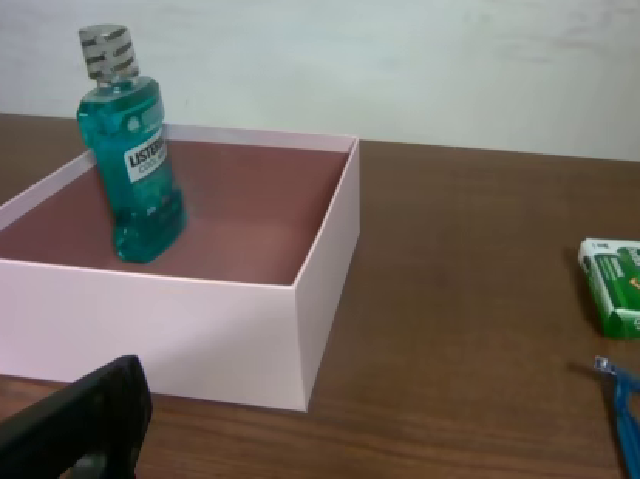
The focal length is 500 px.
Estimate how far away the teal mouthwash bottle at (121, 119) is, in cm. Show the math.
Actual span ≈ 17.6 cm
Edges: (100, 25), (154, 259)
Apparent span = √((154 − 100)² + (259 − 25)²) = 240 px
Depth = focal length × actual span / apparent span = 500 × 17.6 / 240 = 36.7 cm
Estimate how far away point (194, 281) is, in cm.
24.1
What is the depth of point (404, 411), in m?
0.290
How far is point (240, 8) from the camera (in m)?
0.582
